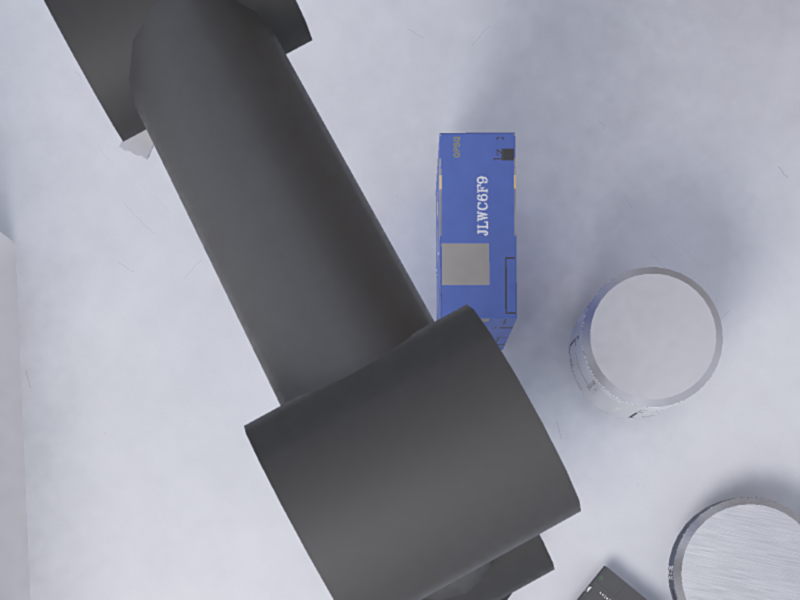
So how far away from us is the box near (477,228) in this picture (m)? Answer: About 1.113 meters
Estimate the true distance between the can near (645,343) and the box near (477,228). (in m) Answer: About 0.124 meters
The spot at pixel (690,287) from the spot at pixel (663,290), distance (m)? Answer: About 0.014 meters
Between the spot at pixel (50,139) and the spot at pixel (498,129), how far is it (m)? Answer: About 0.259 meters
